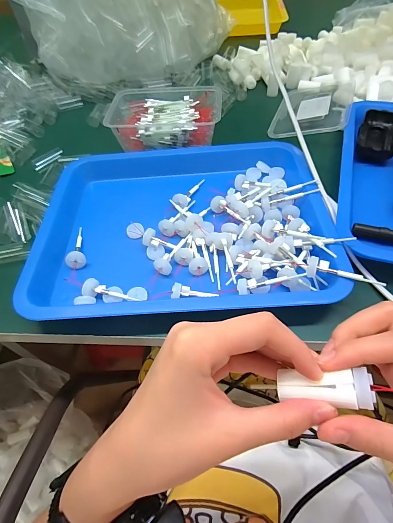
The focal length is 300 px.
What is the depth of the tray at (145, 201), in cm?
37.6
